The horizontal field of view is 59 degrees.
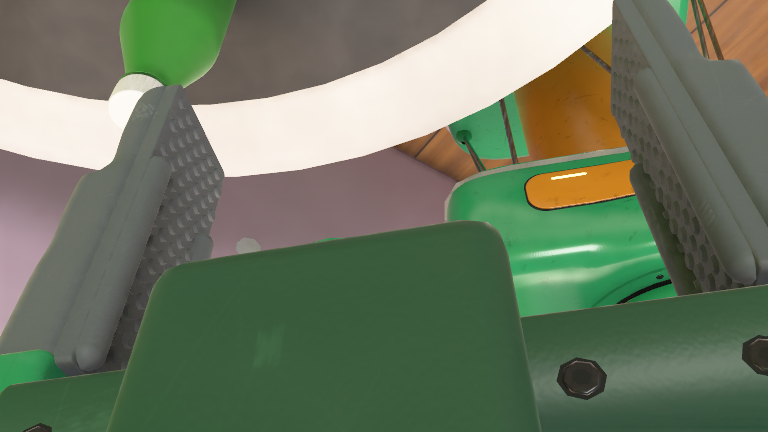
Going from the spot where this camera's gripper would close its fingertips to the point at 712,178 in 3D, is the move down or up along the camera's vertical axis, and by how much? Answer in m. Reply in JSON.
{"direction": "down", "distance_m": 0.022}

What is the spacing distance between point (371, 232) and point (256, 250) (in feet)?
4.03

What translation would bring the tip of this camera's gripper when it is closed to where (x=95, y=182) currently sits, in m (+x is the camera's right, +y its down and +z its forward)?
(-0.059, 0.021, -0.027)

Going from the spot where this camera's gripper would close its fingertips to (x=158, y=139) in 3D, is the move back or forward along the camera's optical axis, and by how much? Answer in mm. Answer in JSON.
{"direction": "back", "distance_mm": 18}

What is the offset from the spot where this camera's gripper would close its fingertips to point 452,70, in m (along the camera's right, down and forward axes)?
(0.052, -0.090, 0.391)

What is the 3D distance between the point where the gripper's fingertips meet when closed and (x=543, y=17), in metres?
0.40

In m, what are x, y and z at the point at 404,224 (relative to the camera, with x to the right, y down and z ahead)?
(0.042, 0.017, 1.369)

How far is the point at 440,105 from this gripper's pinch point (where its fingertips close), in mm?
422

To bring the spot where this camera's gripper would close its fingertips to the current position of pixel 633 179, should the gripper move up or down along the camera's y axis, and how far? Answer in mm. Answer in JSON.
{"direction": "down", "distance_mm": 21}

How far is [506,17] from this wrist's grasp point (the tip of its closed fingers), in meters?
0.39

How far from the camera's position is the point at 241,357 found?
5.1 centimetres

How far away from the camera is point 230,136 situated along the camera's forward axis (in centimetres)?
59.3

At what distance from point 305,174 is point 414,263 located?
4.087 ft

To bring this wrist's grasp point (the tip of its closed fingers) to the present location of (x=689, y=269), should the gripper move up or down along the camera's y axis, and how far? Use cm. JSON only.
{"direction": "down", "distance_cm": 3.7}

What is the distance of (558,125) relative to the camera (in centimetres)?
81.0

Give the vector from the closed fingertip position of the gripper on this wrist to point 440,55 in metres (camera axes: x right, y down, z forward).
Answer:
(0.042, -0.100, 0.382)

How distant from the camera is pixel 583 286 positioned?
0.56 meters

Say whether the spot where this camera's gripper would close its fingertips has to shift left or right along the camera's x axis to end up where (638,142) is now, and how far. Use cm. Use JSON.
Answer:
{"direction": "right", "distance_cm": 4.7}

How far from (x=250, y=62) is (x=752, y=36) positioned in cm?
120.5

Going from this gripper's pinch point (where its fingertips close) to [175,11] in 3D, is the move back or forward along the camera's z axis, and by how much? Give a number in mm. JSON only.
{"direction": "forward", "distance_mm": 236}
